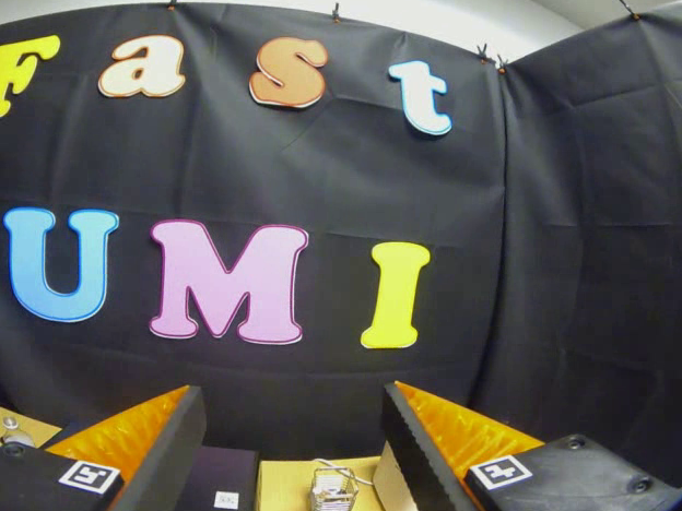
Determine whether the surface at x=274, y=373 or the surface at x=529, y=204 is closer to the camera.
The surface at x=274, y=373
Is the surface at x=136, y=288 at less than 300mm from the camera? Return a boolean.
False
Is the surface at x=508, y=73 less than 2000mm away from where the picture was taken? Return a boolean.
True
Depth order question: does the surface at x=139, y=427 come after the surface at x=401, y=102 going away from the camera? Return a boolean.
False
